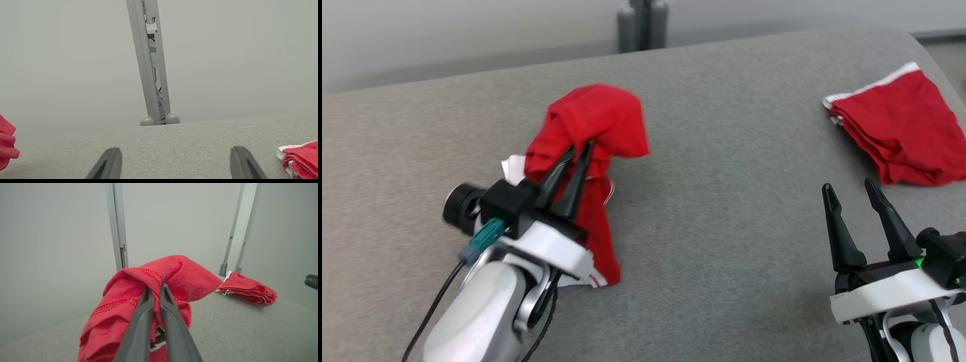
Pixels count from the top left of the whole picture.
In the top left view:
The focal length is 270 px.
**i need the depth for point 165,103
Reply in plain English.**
The z-distance from the camera to point 165,103 is 0.773 metres.

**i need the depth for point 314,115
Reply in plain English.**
The z-distance from the camera to point 314,115 is 0.444 metres.

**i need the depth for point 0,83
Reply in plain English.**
The z-distance from the camera to point 0,83 is 0.769 metres.

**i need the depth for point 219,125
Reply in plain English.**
The z-distance from the camera to point 219,125 is 0.442 metres.

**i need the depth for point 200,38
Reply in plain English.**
The z-distance from the camera to point 200,38 is 0.696 metres.

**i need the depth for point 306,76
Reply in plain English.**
The z-distance from the camera to point 306,76 is 0.705 metres.

